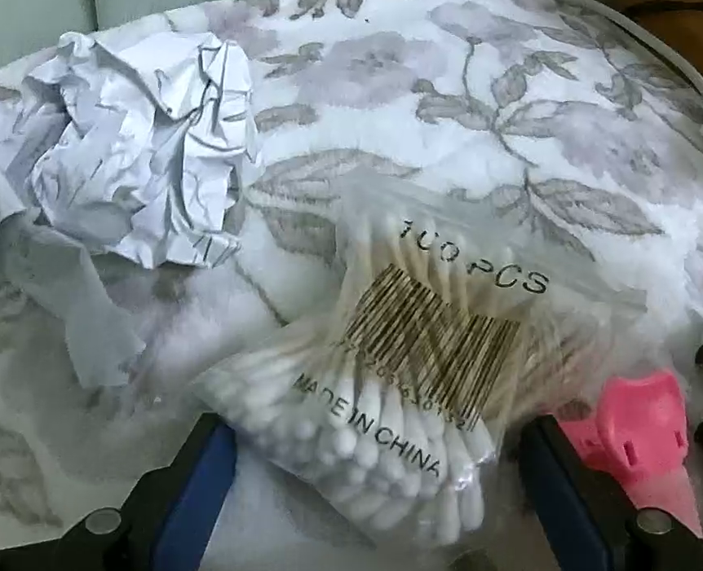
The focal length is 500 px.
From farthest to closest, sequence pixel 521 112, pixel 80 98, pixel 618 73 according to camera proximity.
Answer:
pixel 618 73 → pixel 521 112 → pixel 80 98

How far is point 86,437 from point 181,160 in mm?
76

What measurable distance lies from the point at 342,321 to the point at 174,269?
0.227 ft

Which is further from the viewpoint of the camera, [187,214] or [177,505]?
[187,214]

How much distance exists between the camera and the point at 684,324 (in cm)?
13.7

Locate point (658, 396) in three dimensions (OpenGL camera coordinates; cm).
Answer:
(6.9, -2.5, -9.6)

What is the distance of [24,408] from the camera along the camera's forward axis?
0.387 feet

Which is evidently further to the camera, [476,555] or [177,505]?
[476,555]

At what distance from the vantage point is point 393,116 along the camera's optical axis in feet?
0.62

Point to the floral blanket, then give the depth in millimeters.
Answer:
[459,125], 187 millimeters

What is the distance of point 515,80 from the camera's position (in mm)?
210

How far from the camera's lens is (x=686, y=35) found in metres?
0.22

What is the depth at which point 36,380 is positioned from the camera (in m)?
0.12

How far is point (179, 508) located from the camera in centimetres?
8.0

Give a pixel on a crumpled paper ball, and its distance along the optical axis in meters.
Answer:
(133, 157), 0.104 meters

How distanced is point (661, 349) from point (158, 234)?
0.15 meters

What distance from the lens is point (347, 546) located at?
0.10 meters

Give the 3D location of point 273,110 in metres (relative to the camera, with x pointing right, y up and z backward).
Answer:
(-0.031, 0.070, -0.190)

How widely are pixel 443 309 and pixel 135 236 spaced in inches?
3.00
